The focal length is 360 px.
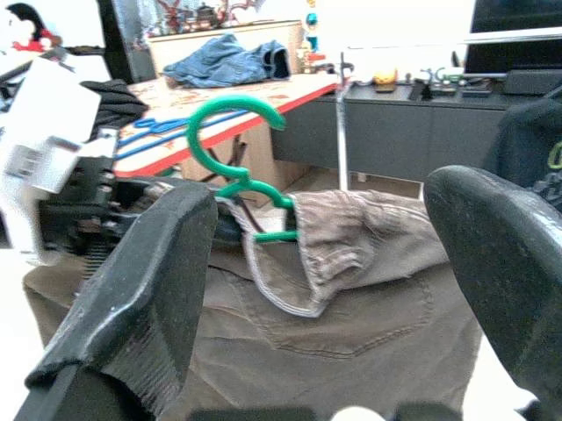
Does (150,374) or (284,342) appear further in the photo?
(284,342)

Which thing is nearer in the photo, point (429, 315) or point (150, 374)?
point (150, 374)

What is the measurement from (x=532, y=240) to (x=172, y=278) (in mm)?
65

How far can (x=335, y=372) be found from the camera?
228 millimetres

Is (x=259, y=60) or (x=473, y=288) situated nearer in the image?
(x=473, y=288)

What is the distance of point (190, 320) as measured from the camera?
73 millimetres

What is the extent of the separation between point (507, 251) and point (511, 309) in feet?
0.038

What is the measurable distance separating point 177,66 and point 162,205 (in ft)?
3.624

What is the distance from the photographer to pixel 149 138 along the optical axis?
711 mm

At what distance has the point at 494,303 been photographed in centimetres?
7.5

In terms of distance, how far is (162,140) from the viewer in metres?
0.676

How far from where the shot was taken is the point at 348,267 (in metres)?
0.180

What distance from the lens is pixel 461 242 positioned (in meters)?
0.085

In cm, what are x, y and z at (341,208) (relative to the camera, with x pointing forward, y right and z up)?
(18.8, 3.0, -0.2)

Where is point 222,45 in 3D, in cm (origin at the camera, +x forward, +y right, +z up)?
(102.4, -18.2, 46.4)

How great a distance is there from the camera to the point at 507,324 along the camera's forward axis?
2.79 inches

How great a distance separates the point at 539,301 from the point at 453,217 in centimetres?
3.0

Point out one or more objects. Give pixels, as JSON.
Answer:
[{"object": "hanger", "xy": [194, 139]}]
